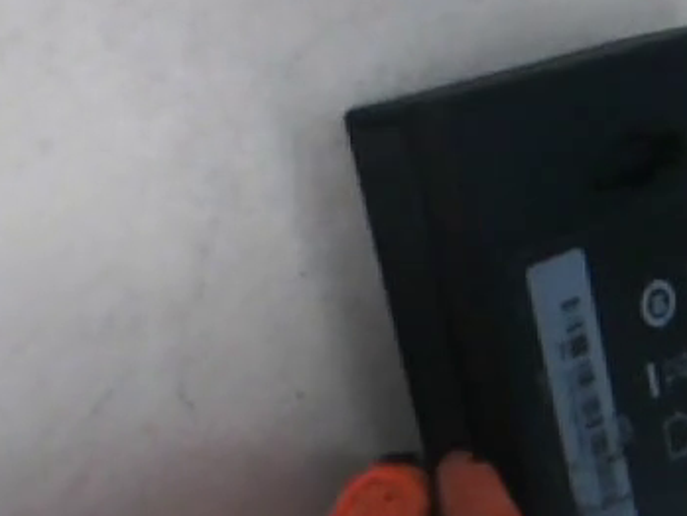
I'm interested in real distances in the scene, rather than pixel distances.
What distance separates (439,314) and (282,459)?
0.03 m

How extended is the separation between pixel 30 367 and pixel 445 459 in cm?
4.8

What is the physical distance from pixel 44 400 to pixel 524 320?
5.4 cm

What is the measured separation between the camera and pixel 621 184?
0.382 ft

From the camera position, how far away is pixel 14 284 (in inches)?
4.23

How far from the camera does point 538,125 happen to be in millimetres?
110

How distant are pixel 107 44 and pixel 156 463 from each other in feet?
0.16

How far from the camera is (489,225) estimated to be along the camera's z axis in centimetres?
10.7

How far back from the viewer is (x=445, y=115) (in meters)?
0.10

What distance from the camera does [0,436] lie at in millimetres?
108

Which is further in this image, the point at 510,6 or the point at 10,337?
the point at 510,6

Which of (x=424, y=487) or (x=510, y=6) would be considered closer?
(x=424, y=487)

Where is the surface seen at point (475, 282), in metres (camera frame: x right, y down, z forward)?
(0.015, 0.003, 0.109)

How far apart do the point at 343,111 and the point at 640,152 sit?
0.04 m

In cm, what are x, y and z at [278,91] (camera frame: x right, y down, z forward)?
(-0.8, -2.1, 12.1)

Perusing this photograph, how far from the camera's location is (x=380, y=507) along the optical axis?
0.327 feet

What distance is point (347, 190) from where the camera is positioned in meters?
0.13

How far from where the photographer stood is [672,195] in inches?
4.76

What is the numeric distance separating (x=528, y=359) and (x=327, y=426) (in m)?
0.03

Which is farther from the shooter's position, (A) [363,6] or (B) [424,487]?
(A) [363,6]

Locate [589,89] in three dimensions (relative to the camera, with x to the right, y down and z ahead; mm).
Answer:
(29, -20, 114)
